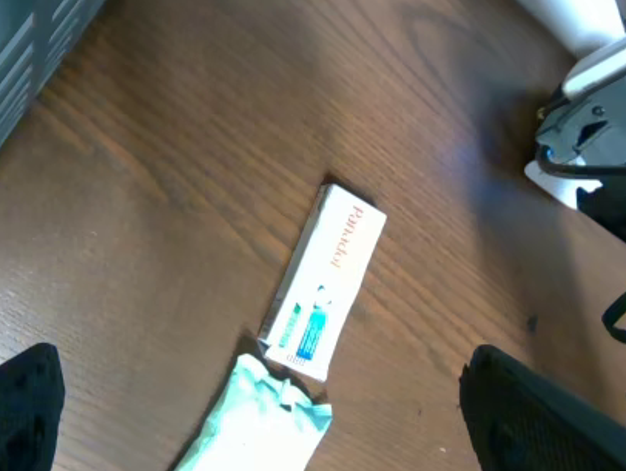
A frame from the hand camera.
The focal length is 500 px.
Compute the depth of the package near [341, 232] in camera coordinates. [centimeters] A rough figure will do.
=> 36 cm
